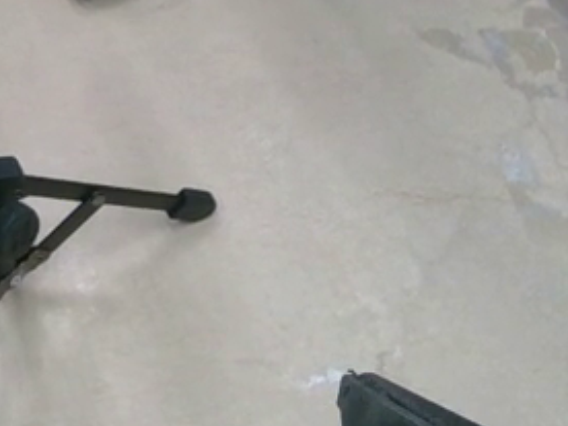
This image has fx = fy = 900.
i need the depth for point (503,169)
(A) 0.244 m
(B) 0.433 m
B
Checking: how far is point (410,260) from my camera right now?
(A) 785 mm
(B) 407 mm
B
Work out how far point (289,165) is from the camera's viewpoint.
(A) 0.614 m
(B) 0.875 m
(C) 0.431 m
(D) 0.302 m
C
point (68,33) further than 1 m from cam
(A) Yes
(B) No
B
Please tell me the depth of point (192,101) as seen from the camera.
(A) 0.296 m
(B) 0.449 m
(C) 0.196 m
B
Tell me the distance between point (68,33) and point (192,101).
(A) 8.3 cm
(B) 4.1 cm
A
